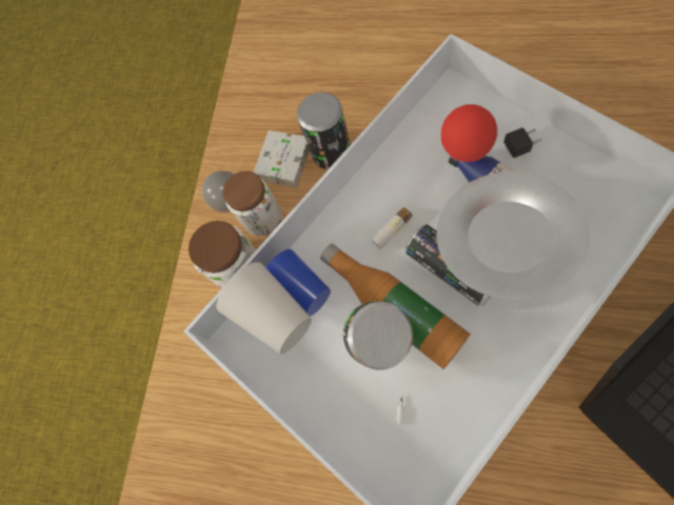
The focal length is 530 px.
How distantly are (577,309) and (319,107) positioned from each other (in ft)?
1.495

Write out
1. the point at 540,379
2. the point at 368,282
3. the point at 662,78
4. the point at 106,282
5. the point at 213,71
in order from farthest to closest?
the point at 213,71 → the point at 106,282 → the point at 662,78 → the point at 368,282 → the point at 540,379

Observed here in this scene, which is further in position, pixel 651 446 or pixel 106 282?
pixel 106 282

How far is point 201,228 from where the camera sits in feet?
2.437

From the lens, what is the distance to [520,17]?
2.952ft

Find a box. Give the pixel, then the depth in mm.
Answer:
(282, 159), 844 mm

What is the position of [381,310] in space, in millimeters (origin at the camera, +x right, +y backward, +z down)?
(56, -656, 73)

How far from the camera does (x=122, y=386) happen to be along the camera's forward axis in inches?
67.48

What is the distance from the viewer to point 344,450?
2.307 feet

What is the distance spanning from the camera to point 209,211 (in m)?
0.861

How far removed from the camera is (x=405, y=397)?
715 millimetres

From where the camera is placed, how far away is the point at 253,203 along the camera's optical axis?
0.733 meters

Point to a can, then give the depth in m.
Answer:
[323, 127], 0.741 m

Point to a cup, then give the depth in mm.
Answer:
(299, 281), 726 mm

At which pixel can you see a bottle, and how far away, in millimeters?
(418, 311), 692 millimeters

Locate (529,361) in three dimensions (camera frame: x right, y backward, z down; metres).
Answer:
(0.258, -0.707, 0.146)

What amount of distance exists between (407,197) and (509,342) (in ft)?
0.860

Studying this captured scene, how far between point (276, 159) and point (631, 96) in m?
0.564

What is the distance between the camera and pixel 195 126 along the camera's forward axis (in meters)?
2.023

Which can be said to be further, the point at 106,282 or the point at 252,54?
the point at 106,282

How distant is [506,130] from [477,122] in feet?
0.470
